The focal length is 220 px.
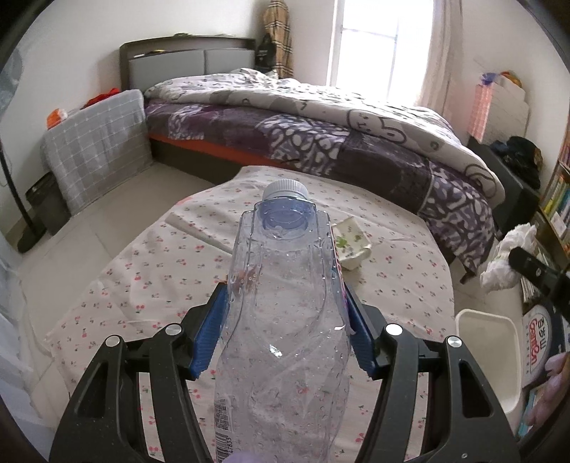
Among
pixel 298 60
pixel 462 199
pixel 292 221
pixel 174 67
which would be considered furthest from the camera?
pixel 298 60

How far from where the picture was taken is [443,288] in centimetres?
32.5

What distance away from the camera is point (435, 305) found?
11.95 inches

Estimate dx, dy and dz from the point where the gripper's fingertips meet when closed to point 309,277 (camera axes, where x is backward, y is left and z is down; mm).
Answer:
(31, -12, -14)

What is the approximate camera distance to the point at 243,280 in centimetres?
10.1

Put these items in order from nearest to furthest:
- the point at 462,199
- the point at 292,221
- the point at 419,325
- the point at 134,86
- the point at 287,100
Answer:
1. the point at 292,221
2. the point at 419,325
3. the point at 462,199
4. the point at 287,100
5. the point at 134,86

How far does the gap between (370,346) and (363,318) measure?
14 mm

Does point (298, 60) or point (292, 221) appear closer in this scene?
point (292, 221)

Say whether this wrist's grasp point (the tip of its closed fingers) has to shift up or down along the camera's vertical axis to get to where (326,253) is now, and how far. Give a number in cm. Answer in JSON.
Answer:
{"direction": "up", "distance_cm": 2.5}

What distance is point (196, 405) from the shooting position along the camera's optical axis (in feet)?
0.621

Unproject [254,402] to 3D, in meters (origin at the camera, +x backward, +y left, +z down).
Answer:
(-0.069, 0.012, 0.069)

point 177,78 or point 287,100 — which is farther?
point 177,78

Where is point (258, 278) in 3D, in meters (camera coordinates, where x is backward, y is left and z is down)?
(-0.100, 0.012, 0.021)

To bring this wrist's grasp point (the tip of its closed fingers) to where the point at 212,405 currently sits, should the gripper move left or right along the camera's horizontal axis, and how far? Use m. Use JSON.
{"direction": "left", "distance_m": 0.087}

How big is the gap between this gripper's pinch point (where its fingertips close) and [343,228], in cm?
27.7

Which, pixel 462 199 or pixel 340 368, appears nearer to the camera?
pixel 340 368

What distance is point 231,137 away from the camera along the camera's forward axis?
0.745m

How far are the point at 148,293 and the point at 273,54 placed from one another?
101.81 inches

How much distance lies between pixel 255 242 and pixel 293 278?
0.026 metres

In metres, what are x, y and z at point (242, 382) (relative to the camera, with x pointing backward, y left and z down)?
(-0.074, 0.018, 0.062)

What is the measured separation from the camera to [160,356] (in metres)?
0.056

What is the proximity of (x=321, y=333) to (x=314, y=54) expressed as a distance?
9.727ft

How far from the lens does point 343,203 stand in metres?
0.487

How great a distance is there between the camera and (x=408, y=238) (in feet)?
1.384

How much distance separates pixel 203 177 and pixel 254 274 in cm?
106.0

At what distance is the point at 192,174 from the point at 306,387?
1182 mm

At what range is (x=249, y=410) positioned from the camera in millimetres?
67
